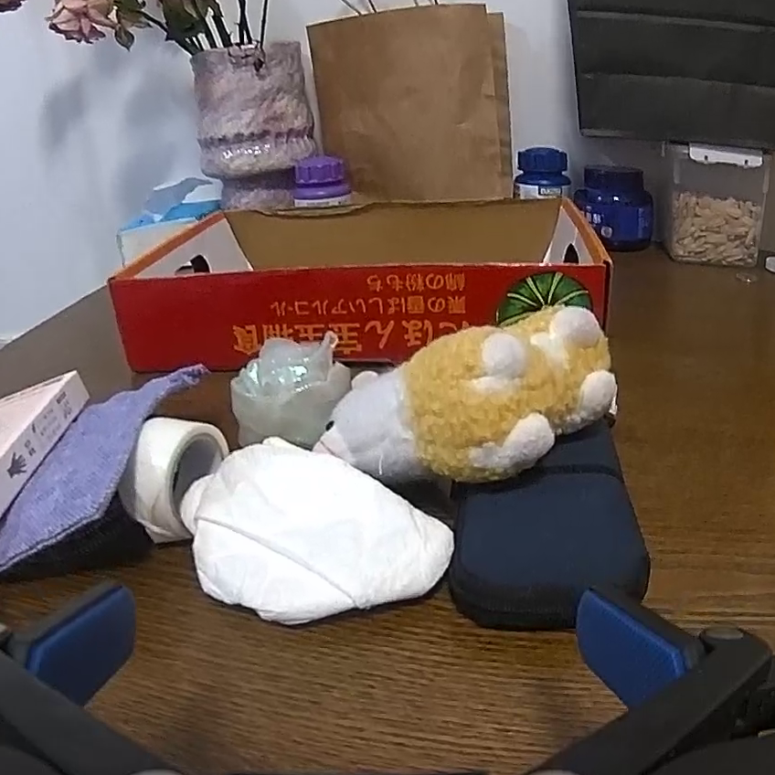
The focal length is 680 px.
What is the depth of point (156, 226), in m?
0.70
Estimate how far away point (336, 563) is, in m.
0.24
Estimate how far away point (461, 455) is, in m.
0.25
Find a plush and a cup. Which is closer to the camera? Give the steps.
Plush: at (485, 401), depth ≈ 23.9 cm
Cup: at (291, 389), depth ≈ 31.0 cm
Depths: 23.9 < 31.0
Answer: plush
